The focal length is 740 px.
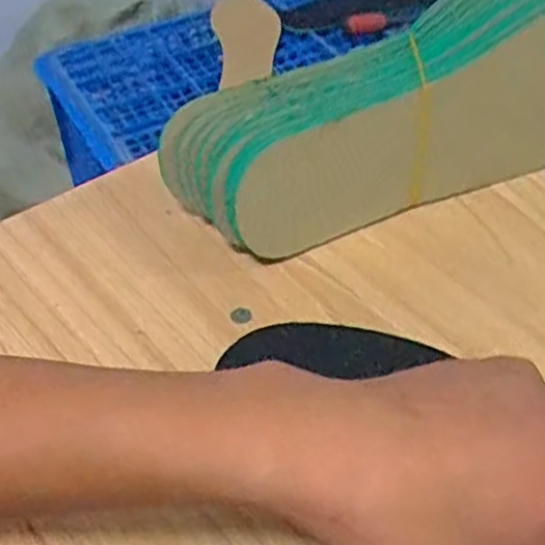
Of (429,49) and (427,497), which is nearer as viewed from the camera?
(427,497)

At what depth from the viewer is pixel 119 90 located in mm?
1067

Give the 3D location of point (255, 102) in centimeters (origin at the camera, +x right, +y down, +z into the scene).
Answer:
(-0.9, -8.6, 38.7)

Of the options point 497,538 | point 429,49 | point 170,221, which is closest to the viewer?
point 497,538

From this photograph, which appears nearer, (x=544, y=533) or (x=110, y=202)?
(x=544, y=533)

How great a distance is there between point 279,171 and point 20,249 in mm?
164

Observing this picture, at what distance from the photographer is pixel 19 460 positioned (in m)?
0.23

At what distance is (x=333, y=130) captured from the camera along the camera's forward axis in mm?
368

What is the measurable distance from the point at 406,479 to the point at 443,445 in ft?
0.05

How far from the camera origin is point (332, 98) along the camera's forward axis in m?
0.39

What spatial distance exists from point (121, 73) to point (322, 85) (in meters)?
0.72

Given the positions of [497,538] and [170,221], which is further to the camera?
[170,221]

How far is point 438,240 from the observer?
1.330 ft

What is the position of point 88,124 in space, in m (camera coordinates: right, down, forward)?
(-0.269, -0.216, 1.101)

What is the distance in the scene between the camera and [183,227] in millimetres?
435

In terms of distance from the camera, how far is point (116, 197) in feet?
1.48

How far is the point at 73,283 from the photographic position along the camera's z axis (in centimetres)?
41.0

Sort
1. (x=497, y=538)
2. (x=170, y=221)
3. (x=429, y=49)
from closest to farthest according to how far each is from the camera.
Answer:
(x=497, y=538), (x=429, y=49), (x=170, y=221)

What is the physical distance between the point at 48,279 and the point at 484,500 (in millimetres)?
286

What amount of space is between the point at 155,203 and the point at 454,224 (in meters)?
0.17

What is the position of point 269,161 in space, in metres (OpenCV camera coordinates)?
(-0.002, -0.052, 0.358)

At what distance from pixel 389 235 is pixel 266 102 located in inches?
3.83

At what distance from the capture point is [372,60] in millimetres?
402
